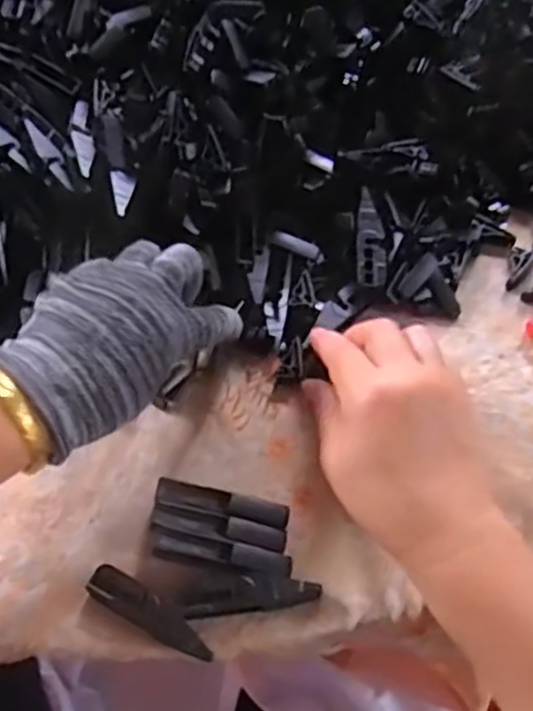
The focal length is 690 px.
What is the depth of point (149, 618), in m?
0.318
